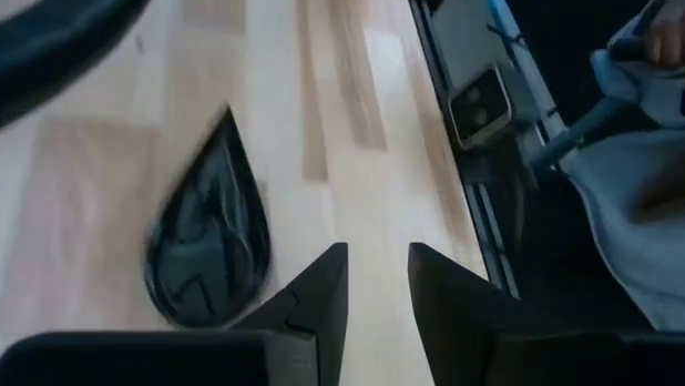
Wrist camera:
Let me know whether the teardrop plate at x=207, y=233 is farther from the camera than 2.7 inches.
=> yes
How far away does the surface at x=418, y=109 sit from the point where this was shot?
=> 10.2 inches
How far apart, point to point, are the teardrop plate at x=207, y=233 and the surface at x=418, y=109?
=> 6.8 inches
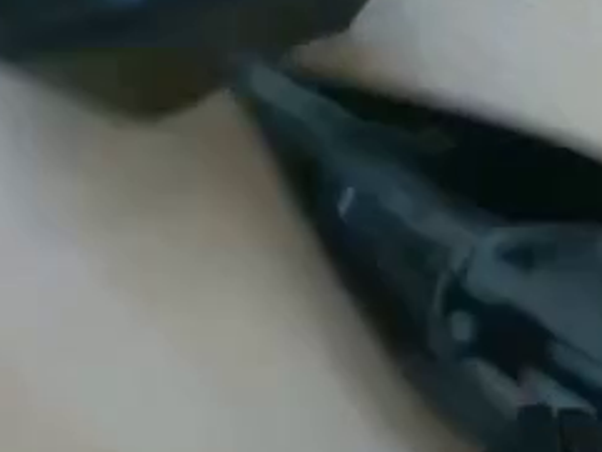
Let me know whether the surface at x=63, y=250 is farther from the camera than 20 inches.
=> no
How far away does the surface at x=530, y=108 sit from the point where this was shot?
=> 13.6 inches
How far apart, point to point, are the surface at x=11, y=385 and the surface at x=318, y=375?
=> 4.3 inches
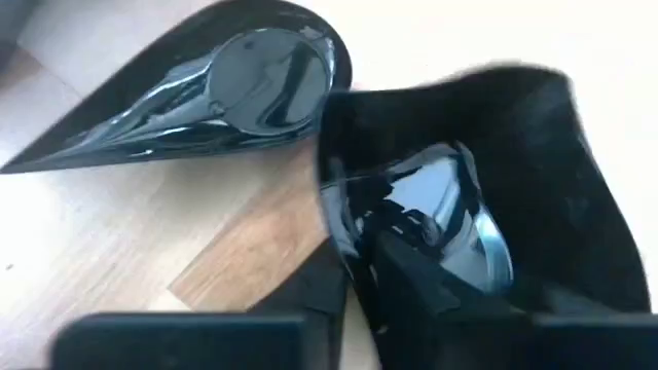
Let me know whether the square dish at x=464, y=226 is farther from the camera than 3 inches.
=> yes
How far away does the teardrop dish at x=227, y=87 sit from the point where this was shot?
=> 3.8 inches
How far apart, point to point, are the surface at x=35, y=263 and the surface at x=227, y=144?
=> 2.5 inches
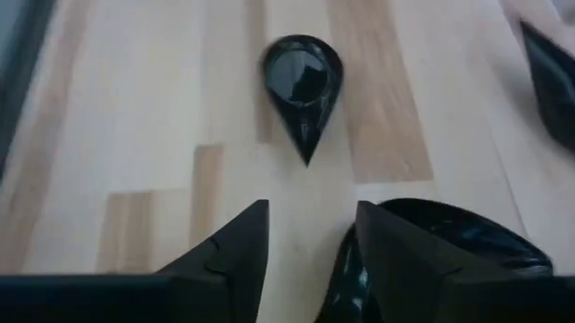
Let me know whether the surface at x=413, y=15 is farther from the camera than 5 inches.
=> yes
How far away does the surface at x=233, y=233 sit from the point where this was shot?
=> 3.1 inches
How far apart, point to point, are the wavy plate at x=471, y=235 and the surface at x=490, y=52?
=> 5.7 inches
